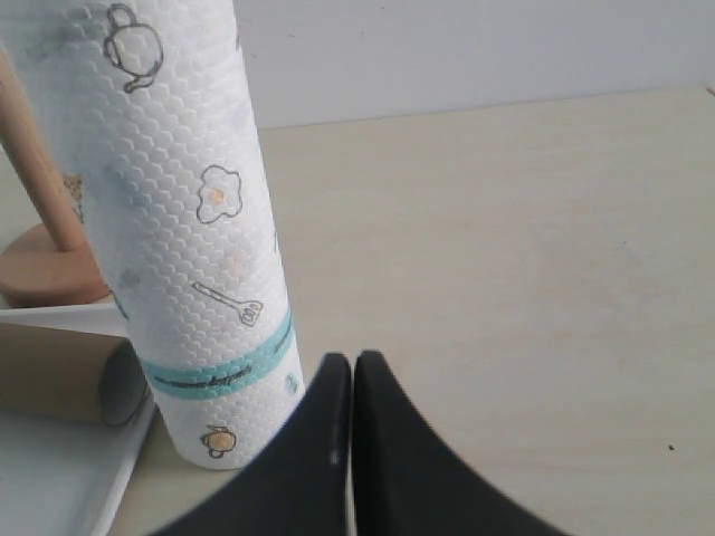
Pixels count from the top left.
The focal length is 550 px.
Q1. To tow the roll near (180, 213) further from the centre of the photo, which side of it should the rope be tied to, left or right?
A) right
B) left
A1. B

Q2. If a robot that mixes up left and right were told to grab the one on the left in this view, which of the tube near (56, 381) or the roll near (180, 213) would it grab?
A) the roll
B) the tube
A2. A

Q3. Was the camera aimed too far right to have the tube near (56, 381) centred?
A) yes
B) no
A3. A

